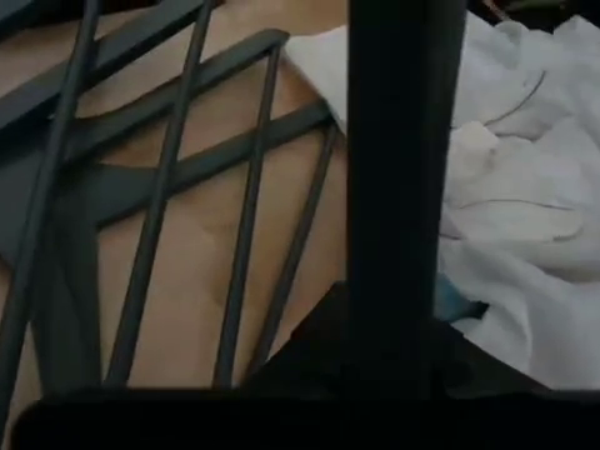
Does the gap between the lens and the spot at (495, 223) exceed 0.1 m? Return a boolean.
True
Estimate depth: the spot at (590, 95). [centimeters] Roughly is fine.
42 cm from the camera.
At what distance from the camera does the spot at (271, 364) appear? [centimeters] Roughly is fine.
Roughly 6 cm.
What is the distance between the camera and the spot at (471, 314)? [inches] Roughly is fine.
Approximately 9 in.
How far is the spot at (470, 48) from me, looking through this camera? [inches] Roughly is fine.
That's 20 in.
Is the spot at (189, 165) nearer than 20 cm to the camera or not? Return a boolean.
False
